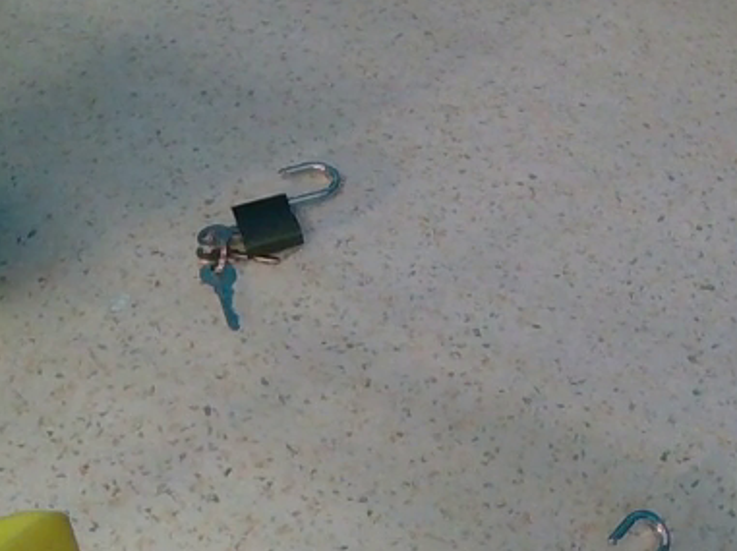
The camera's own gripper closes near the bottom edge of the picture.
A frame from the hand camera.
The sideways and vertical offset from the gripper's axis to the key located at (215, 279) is 11.1cm to the left and 9.1cm down.
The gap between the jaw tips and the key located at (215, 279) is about 28.9cm.
